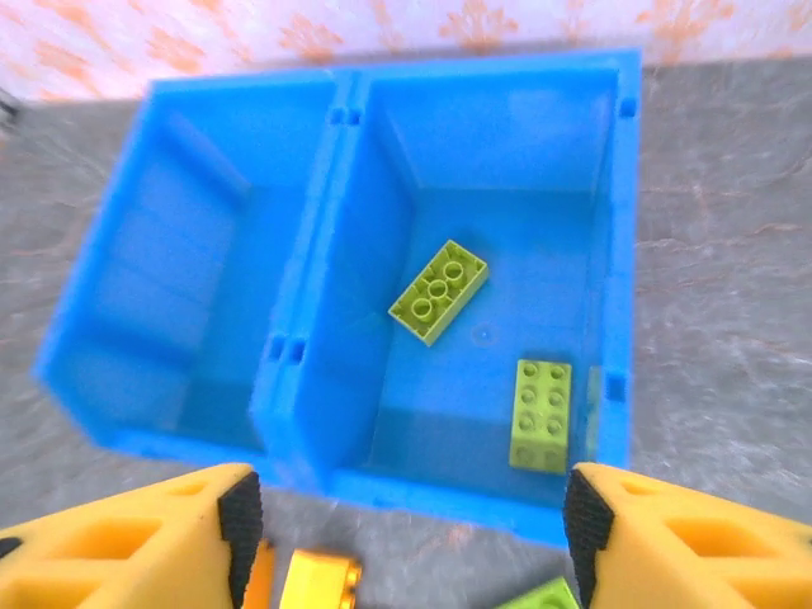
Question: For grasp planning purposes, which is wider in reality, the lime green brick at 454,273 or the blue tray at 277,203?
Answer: The blue tray.

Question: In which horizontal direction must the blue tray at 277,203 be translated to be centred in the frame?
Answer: Right.

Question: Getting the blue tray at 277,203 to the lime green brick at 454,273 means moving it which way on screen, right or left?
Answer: Right.

